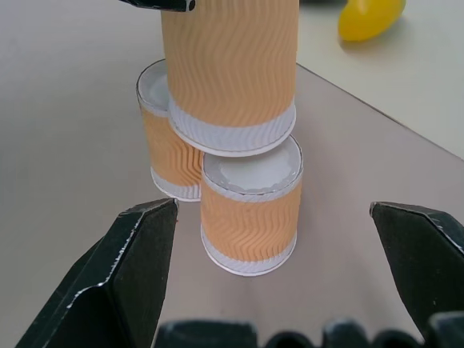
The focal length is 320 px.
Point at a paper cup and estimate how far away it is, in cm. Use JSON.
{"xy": [230, 50], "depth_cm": 12.2}
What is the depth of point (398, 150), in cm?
30.7
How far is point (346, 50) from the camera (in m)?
0.394
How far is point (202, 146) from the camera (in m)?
0.154
